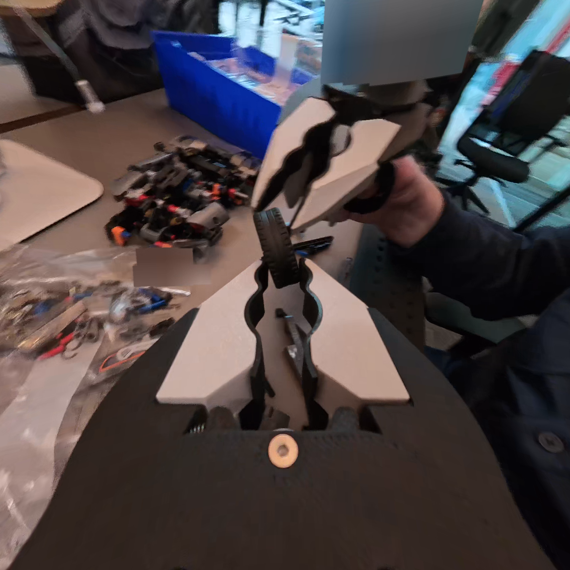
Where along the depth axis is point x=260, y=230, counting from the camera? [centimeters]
Somewhere near 11.4 centimeters.
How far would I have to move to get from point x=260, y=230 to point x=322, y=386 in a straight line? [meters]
Somewhere around 0.075 meters.
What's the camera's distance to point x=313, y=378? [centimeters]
About 7.0 centimeters.
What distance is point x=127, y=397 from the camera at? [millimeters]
It's about 63 millimeters away.
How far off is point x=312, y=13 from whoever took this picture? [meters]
The camera is 4.064 meters from point x=312, y=13.
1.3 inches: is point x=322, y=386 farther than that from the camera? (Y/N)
Y
